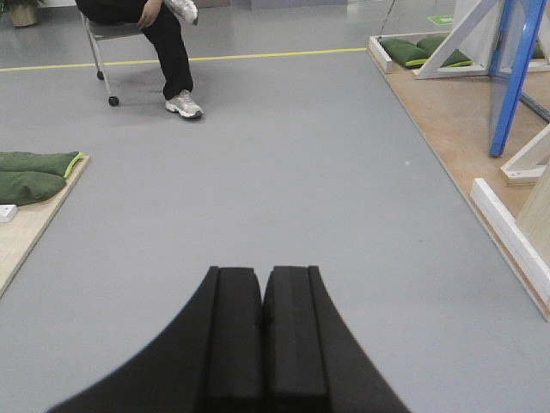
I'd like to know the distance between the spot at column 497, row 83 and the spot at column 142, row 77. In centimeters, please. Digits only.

218.9

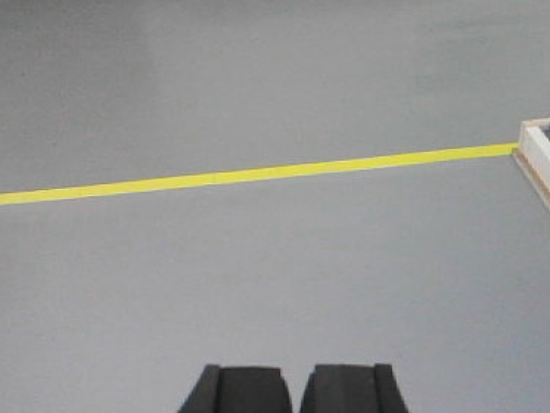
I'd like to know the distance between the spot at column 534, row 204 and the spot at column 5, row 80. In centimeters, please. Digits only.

175.7

